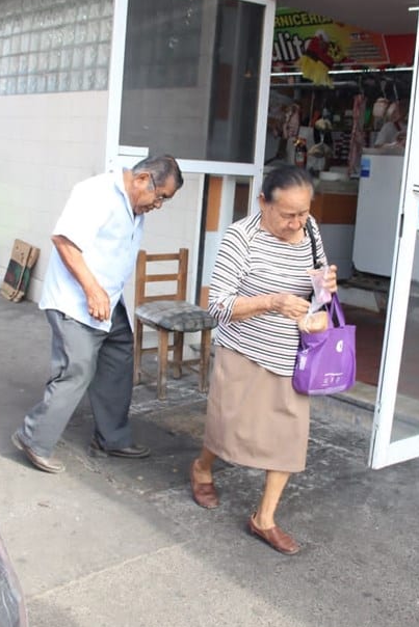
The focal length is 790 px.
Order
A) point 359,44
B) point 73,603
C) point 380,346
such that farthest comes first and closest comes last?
point 359,44 > point 380,346 > point 73,603

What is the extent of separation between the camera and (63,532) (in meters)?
3.35

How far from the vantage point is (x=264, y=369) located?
3.17 m

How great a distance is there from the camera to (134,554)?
126 inches

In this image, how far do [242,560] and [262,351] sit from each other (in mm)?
836

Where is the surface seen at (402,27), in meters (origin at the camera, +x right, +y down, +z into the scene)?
(1.80, -2.66, 7.18)

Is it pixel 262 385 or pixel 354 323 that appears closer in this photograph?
pixel 262 385

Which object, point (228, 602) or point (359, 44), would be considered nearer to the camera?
point (228, 602)

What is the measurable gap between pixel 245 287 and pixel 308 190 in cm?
46

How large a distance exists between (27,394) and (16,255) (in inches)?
127

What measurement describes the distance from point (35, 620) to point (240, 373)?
1167 mm

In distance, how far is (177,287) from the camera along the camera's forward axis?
19.1 feet

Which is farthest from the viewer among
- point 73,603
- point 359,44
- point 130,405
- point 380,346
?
point 359,44

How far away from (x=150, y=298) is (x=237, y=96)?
1.55 meters

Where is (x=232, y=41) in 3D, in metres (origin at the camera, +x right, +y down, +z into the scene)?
(0.16, -1.87, 5.33)

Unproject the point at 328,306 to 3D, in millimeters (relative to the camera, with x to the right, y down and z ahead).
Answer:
(467, -27, 3109)

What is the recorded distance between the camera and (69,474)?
12.8 feet

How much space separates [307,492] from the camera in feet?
12.7

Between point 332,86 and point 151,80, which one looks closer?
point 151,80

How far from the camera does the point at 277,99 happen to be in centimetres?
849

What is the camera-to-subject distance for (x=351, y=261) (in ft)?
26.0

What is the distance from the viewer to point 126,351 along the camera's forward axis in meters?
4.05

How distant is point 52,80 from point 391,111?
3.37 metres
